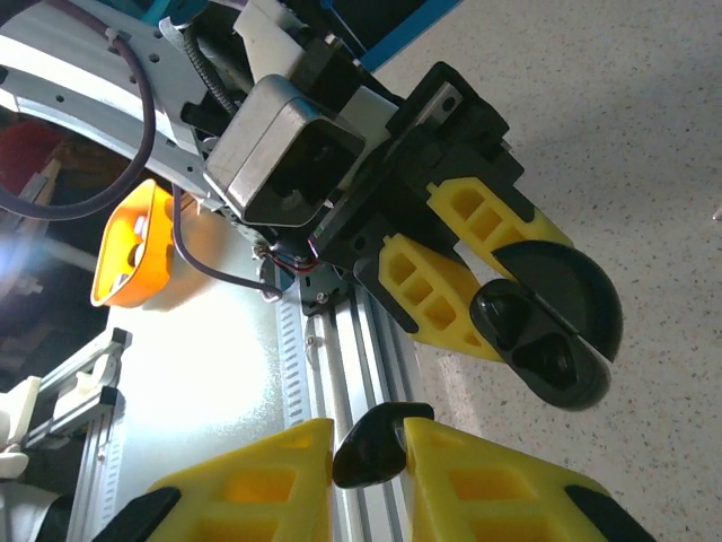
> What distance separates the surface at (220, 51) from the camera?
7.5 in
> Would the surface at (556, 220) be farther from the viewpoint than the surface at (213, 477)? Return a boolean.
true
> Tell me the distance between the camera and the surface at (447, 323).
6.5 in
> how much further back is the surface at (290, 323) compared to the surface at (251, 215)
15.6 in
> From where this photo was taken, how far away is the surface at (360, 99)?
6.8 in
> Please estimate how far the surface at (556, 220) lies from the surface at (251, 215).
12.4 in
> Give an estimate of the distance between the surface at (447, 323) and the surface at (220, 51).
6.0 in
